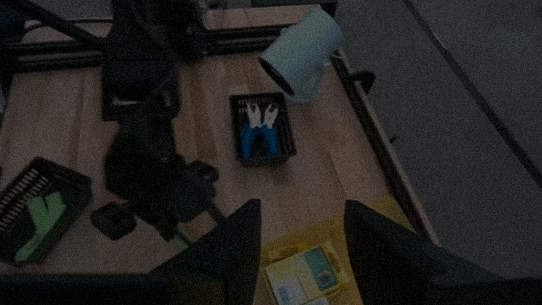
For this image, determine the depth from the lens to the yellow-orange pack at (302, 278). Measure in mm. 469 millimetres.
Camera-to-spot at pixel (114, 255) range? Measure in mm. 492 millimetres.
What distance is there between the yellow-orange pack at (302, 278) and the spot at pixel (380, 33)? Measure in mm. 2218 millimetres.
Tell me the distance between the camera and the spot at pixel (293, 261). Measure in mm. 481 millimetres.
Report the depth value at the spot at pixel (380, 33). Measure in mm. 2267 millimetres.
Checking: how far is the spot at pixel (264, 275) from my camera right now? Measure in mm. 476 millimetres.
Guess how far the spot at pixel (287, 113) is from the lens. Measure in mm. 622 millimetres.
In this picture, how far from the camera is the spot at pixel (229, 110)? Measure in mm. 678 millimetres.
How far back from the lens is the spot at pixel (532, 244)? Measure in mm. 1486 millimetres.
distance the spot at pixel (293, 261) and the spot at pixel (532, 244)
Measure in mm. 1632 millimetres.
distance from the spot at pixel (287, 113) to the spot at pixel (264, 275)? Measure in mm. 309 millimetres.
